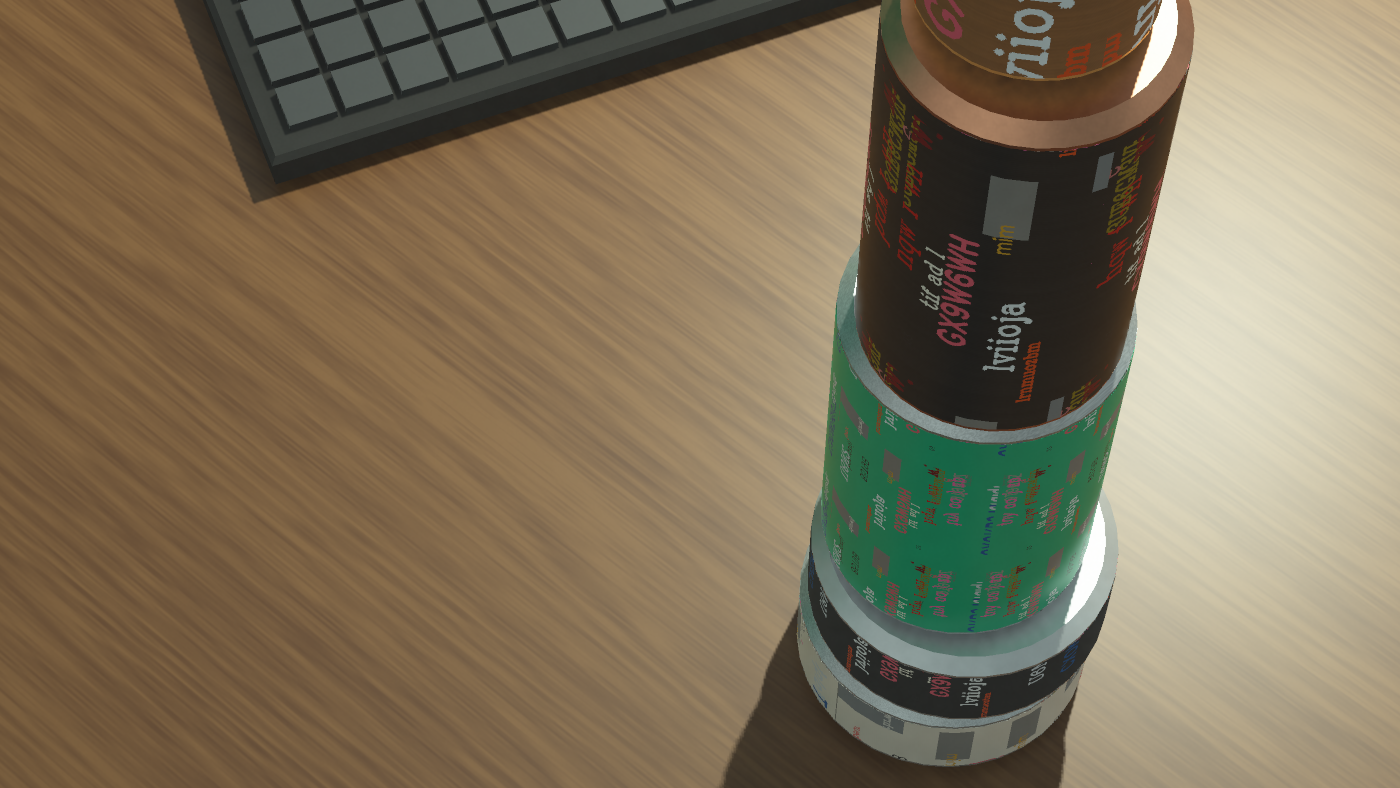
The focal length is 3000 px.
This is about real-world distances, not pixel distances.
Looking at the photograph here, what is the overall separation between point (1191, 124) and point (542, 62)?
0.702ft

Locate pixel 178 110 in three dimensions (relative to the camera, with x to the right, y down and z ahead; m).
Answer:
(-0.172, -0.093, 0.988)

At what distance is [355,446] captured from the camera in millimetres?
922

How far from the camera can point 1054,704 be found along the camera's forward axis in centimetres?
85.6

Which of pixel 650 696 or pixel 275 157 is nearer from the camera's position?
pixel 650 696

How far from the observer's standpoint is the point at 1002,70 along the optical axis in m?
0.612

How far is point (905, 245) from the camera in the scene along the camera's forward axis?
665mm

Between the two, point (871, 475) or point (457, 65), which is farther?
point (457, 65)

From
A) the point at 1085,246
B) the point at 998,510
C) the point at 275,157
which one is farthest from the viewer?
the point at 275,157

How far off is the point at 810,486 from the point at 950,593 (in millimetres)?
135

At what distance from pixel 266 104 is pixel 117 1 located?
0.258 ft

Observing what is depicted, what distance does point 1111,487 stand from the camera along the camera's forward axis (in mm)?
915

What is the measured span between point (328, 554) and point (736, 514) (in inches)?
4.86

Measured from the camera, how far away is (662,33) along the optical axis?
0.988 m

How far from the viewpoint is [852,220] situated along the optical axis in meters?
0.966

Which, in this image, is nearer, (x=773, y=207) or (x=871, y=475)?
(x=871, y=475)

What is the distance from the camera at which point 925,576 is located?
78.2cm

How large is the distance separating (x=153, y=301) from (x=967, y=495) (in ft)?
1.054

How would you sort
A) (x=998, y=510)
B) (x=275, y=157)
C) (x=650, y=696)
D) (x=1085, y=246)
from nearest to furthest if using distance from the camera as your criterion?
(x=1085, y=246), (x=998, y=510), (x=650, y=696), (x=275, y=157)

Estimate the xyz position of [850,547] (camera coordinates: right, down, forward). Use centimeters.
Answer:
(4.0, 4.1, 79.8)

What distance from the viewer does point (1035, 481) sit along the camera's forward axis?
0.740 m

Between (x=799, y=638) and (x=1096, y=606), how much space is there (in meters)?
0.098

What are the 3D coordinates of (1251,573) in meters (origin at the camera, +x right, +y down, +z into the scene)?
(0.165, 0.054, 0.900)
